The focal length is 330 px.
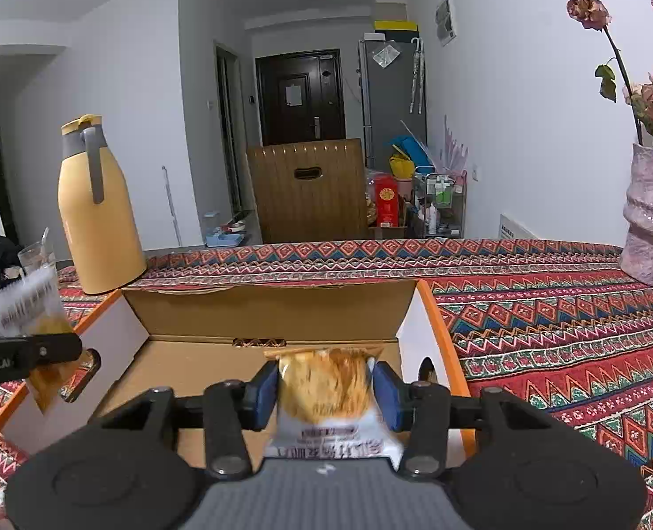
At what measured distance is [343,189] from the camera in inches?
42.44

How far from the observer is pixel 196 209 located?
2615mm

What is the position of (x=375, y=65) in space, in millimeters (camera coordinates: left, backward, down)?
(-418, -2460, -1751)

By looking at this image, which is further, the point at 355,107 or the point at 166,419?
the point at 355,107

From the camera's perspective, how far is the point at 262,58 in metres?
3.931

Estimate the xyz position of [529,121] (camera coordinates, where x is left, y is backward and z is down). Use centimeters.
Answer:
(-75.6, -97.5, -55.7)

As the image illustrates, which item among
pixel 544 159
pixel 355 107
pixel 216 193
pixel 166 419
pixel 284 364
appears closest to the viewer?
pixel 166 419

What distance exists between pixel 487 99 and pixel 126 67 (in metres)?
2.771

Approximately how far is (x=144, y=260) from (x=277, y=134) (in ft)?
14.151

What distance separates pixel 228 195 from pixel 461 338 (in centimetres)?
331.4

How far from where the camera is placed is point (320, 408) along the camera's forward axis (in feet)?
0.359

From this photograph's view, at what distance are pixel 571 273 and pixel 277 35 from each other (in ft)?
15.639

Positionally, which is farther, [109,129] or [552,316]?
[109,129]

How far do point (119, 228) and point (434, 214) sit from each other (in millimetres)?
1747

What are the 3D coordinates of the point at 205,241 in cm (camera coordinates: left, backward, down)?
(107.0, -278.4, -22.3)

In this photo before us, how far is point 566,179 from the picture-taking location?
2.642ft

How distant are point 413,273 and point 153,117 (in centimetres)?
272.0

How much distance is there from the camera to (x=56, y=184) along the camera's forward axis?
2.482m

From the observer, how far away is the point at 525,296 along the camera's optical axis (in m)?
0.373

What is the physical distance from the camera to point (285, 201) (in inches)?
41.55

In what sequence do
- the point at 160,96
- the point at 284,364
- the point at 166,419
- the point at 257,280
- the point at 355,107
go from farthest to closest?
the point at 355,107, the point at 160,96, the point at 257,280, the point at 284,364, the point at 166,419

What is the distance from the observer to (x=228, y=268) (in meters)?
0.521

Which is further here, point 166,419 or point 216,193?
point 216,193
